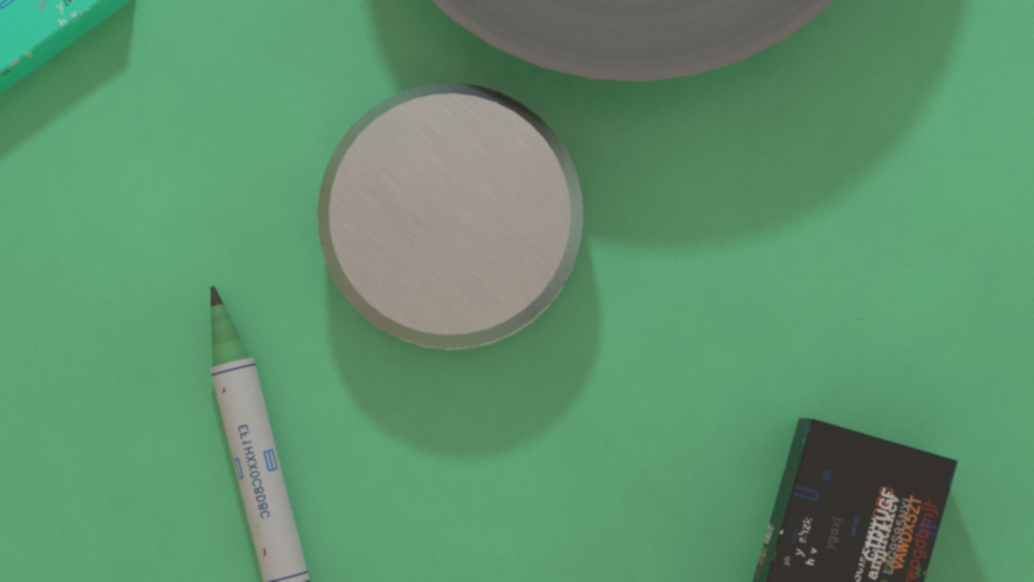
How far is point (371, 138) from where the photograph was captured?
84.1cm

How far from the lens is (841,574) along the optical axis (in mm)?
830

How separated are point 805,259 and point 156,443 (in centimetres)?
22.3

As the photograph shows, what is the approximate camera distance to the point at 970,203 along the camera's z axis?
2.873 ft

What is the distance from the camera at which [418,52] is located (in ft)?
2.88

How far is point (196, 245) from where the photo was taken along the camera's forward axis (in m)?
0.88

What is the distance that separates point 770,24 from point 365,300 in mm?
156

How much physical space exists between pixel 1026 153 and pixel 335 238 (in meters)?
0.23

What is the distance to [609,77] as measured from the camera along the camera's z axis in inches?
32.58

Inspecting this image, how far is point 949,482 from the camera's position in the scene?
0.83m

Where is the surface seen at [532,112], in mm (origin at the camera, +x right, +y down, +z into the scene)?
(5, -57, 845)

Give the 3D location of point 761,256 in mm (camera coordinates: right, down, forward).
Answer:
(81, -11, 875)

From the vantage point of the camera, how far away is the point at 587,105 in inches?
34.53

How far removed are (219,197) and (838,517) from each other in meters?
0.23

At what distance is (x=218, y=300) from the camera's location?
86.5cm

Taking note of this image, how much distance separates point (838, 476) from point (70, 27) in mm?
286

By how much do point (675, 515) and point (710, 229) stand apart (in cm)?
9.5

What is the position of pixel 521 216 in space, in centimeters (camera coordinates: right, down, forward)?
(0.1, -2.4, 84.0)
